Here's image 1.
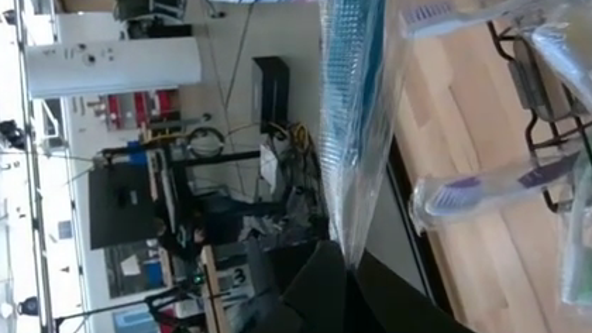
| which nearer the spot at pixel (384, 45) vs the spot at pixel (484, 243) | the spot at pixel (384, 45) |
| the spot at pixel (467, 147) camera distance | 49.5 centimetres |
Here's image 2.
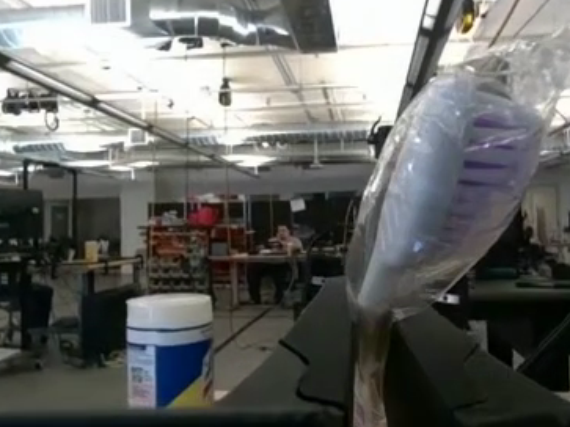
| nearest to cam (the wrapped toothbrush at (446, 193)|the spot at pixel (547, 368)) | the wrapped toothbrush at (446, 193) |
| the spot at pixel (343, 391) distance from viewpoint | 6.2 centimetres |
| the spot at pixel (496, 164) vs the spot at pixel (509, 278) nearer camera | the spot at pixel (496, 164) |
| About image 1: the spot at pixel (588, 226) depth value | 23.6 centimetres |
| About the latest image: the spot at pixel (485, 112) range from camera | 7.7 centimetres |
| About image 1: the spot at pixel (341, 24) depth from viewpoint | 10.1 centimetres |
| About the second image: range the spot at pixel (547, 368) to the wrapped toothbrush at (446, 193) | 81.8 centimetres |
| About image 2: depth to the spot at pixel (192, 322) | 67.5 centimetres |
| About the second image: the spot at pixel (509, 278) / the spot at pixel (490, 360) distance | 138.9 centimetres |
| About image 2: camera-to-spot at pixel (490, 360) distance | 6.9 centimetres |
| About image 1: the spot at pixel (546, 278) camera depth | 40.3 centimetres |
